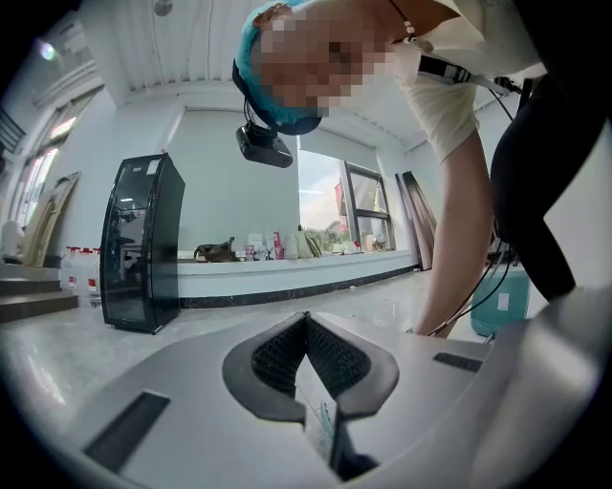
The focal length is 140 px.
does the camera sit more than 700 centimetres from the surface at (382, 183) no
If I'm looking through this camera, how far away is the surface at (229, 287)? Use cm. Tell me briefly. The depth of the surface at (229, 287) is 123.6 centimetres.
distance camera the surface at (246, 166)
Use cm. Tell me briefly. From the viewpoint of this photo, the surface at (246, 166) is 165.1 centimetres away.
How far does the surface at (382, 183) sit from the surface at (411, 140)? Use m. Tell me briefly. The straight-line distance between the surface at (411, 140) and the surface at (382, 183) is 1.698 metres.
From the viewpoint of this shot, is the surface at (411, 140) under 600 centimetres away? yes
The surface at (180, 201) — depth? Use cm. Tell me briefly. The surface at (180, 201) is at a depth of 96.6 centimetres.
